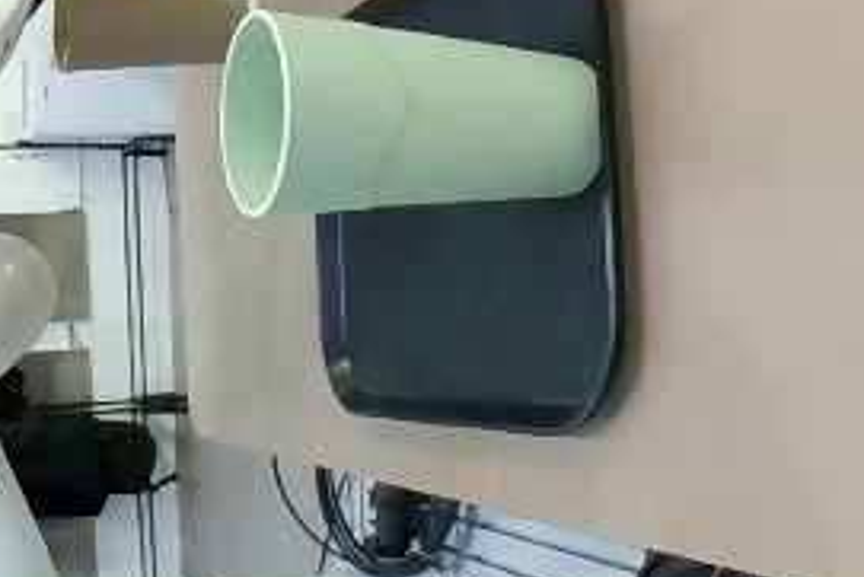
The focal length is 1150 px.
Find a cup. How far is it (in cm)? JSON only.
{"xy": [342, 116], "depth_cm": 44.0}
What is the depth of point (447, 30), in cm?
61.8
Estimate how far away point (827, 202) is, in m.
0.379
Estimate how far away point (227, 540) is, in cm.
400.1
